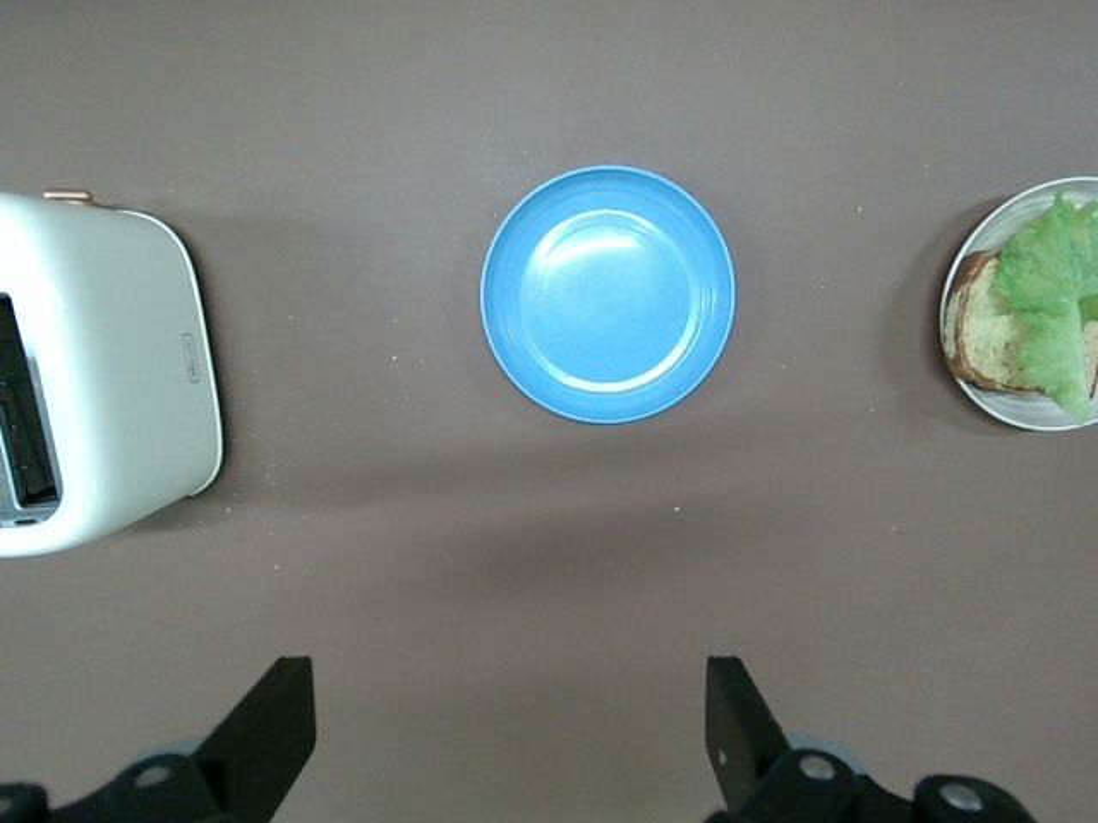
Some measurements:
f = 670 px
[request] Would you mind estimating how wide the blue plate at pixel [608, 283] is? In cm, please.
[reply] 19.8 cm
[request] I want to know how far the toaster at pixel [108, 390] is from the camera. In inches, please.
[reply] 16.2 in
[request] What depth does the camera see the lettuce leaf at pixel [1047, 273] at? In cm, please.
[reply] 47.9 cm
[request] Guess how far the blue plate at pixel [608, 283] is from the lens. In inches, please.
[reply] 20.9 in
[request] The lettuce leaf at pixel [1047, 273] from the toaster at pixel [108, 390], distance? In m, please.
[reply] 0.647 m
